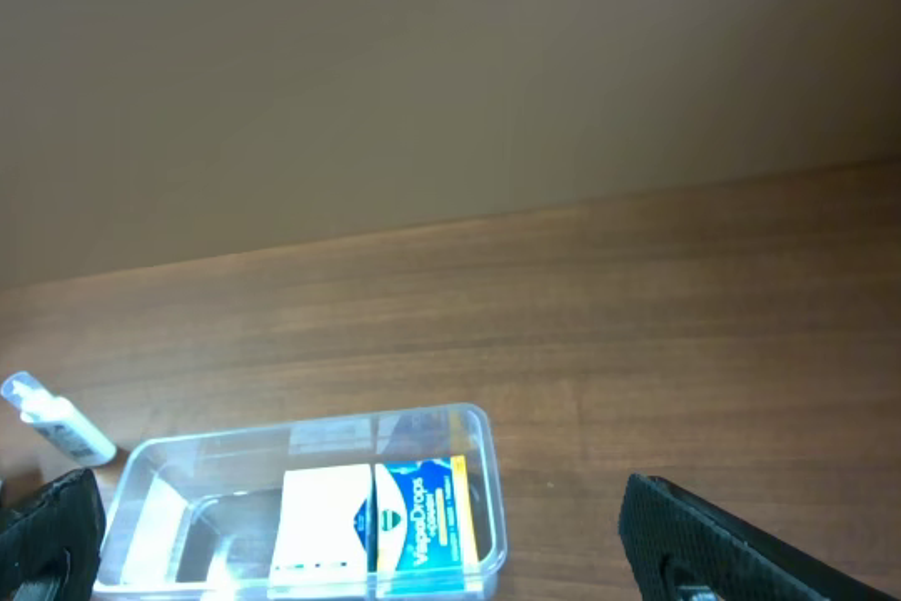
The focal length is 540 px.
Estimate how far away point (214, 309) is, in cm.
75.4
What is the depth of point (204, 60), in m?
0.626
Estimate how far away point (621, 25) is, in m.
0.571
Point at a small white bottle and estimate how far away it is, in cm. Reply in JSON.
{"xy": [52, 416], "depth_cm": 54.8}
